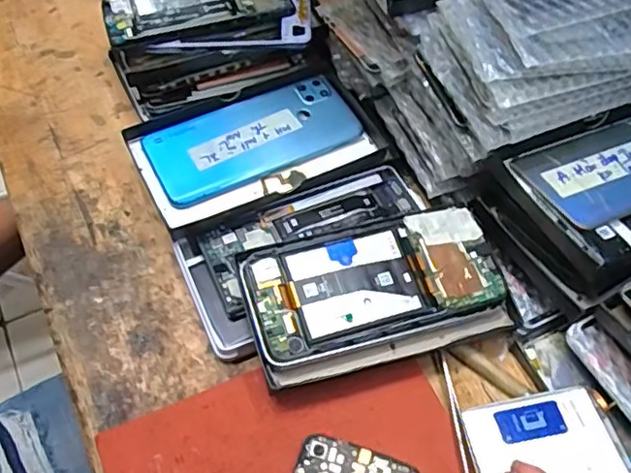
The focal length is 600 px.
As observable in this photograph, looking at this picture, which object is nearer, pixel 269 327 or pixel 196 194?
pixel 269 327

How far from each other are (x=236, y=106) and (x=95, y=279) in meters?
0.17

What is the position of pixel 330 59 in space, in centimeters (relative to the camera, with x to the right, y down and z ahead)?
(1.2, -15.3, 52.3)

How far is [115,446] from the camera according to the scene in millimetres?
352

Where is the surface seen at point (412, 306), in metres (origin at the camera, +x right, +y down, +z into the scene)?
(0.061, 0.045, 0.387)

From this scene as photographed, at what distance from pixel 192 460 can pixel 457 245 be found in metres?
0.22

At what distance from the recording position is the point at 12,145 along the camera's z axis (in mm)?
468

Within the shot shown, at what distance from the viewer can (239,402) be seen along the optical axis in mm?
373

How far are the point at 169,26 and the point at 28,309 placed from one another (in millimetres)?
804

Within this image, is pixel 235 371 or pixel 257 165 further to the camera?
pixel 257 165

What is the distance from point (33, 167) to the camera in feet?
1.50

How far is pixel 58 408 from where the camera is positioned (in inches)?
16.52

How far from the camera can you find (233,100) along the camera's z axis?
48.5 centimetres

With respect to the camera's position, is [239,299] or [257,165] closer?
[239,299]

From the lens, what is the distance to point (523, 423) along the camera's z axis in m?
0.37

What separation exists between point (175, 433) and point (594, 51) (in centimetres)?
33.4

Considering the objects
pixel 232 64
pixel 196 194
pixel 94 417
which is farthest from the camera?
pixel 232 64

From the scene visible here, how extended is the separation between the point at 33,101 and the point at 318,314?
31.1 cm

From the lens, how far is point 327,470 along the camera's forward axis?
1.144 feet

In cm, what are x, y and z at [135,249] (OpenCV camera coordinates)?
(-13.1, 0.9, 43.1)

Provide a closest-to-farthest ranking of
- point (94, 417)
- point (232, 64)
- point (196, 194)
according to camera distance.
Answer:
1. point (94, 417)
2. point (196, 194)
3. point (232, 64)

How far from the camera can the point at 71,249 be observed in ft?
1.40

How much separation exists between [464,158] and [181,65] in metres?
0.24
